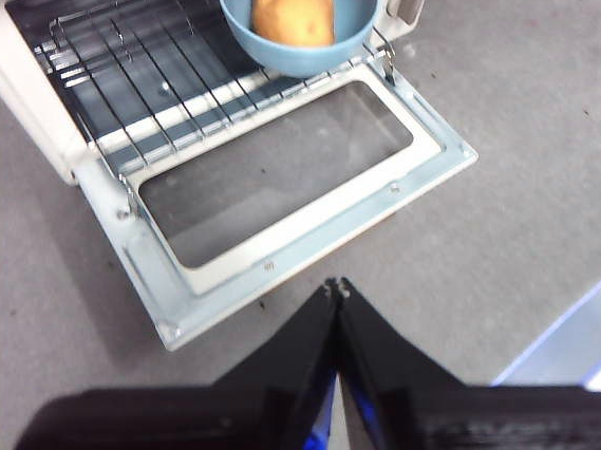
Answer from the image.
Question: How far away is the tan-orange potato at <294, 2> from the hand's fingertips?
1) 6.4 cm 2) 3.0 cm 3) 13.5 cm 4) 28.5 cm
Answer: 4

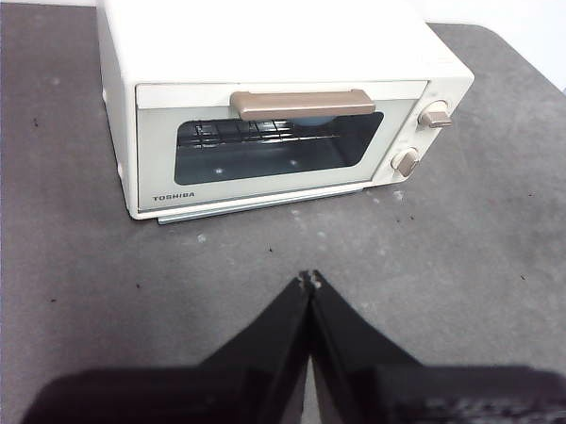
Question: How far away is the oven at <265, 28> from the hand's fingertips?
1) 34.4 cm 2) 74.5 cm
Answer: 1

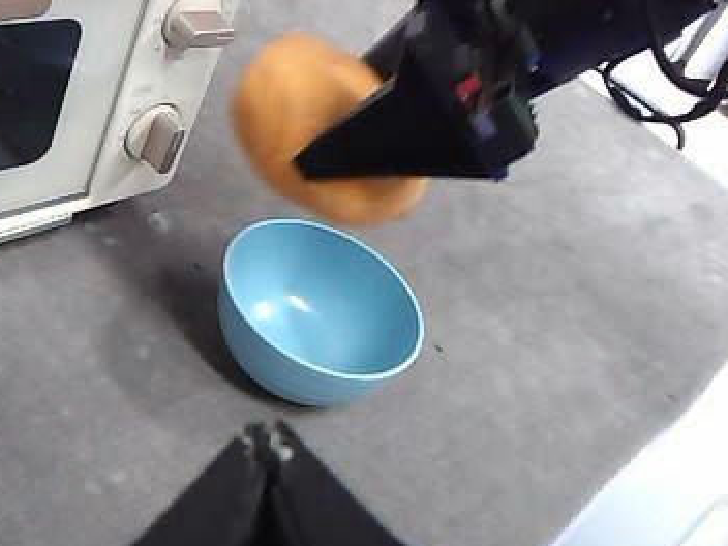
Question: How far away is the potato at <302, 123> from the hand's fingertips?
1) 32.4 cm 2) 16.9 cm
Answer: 1

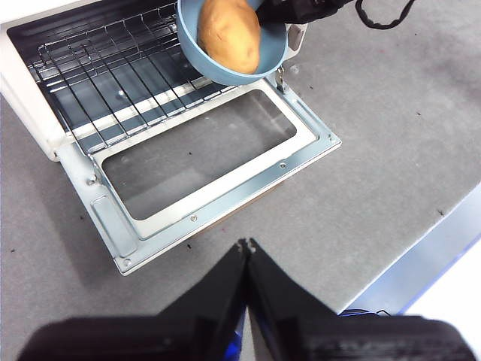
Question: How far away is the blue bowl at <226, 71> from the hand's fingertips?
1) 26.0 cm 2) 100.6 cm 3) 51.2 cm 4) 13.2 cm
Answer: 1

